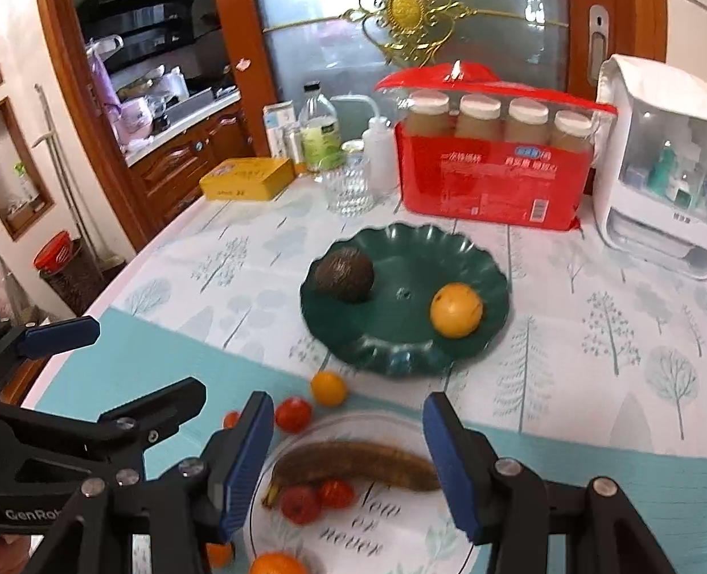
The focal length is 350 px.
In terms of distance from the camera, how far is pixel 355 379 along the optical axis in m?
0.341

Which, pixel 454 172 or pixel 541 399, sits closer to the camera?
pixel 541 399

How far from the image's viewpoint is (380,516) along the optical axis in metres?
0.239

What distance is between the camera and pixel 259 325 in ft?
1.340

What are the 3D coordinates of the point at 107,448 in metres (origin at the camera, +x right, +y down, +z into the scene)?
(-0.082, 0.052, 0.085)

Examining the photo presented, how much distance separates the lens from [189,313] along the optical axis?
1.448 ft

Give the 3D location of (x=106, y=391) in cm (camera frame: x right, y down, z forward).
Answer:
(-32.5, 13.1, 35.7)

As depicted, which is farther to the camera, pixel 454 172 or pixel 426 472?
pixel 454 172

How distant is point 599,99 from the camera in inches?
15.67

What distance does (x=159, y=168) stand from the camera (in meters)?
1.315

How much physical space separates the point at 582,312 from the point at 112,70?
7.225 ft

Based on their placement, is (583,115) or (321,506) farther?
(583,115)

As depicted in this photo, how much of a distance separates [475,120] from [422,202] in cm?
15.9

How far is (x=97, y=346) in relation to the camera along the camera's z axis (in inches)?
16.46

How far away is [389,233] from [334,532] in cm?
37.2

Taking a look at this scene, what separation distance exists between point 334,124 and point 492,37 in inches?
13.53

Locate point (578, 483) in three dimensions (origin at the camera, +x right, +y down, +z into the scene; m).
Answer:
(0.202, 0.171, 0.225)

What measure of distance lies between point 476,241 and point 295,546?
17.28 inches

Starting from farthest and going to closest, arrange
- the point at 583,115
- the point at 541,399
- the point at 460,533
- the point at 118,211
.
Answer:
the point at 118,211 → the point at 583,115 → the point at 541,399 → the point at 460,533

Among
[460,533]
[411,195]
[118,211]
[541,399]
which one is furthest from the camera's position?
[118,211]

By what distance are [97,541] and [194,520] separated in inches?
0.92

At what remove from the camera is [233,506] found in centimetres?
6.5

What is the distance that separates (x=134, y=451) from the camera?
0.298 feet
